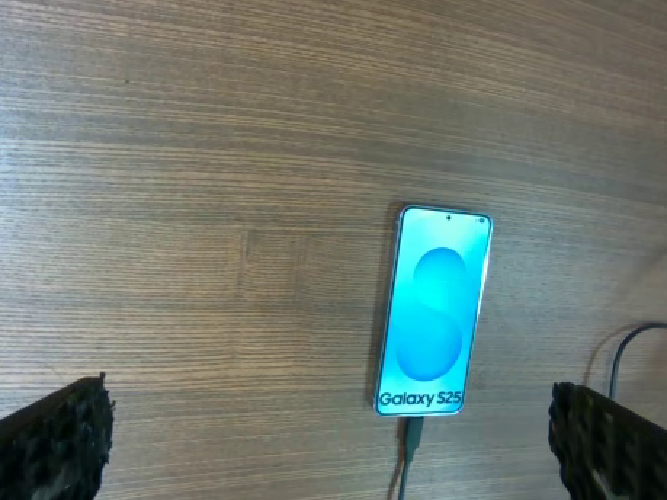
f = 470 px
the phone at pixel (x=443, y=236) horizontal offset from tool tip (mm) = 71 to the right
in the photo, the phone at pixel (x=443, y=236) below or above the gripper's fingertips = above
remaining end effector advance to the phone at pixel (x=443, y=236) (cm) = 21.7
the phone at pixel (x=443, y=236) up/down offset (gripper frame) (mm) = 66 down
